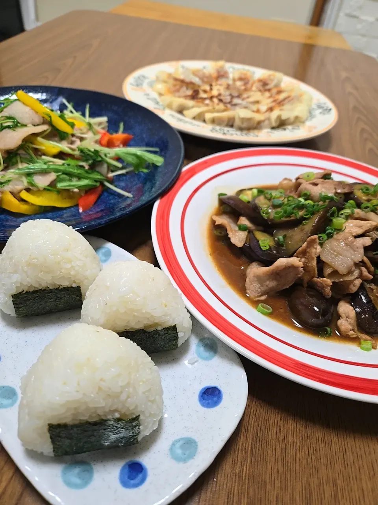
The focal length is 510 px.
What is the longest measurement of the white rice at [88, 385] in mm? Roughly is fine. Format: JSON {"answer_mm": 78}
Estimate the physical length of the oval serving platter at [199, 128] from the picture. Measure in mm. Roughly is fine. Format: JSON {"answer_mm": 259}
Give the 3D distance separating the nori seaweed strip at [93, 436] and the stir-fried pork slice at [271, 277]. Measure in mm. Roughly is fine. Format: JSON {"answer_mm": 185}
How long is the stir-fried pork slice at [271, 277] in actual size in mm? Roughly is fine. Format: JSON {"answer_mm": 48}
So how far away from us is the nori seaweed strip at [93, 436] in this picture in mm? Roughly is fine. Format: JSON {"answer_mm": 282}
Which has more distance from the camera: the stir-fried pork slice at [271, 277] or the oval serving platter at [199, 128]? Format: JSON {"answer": "oval serving platter"}
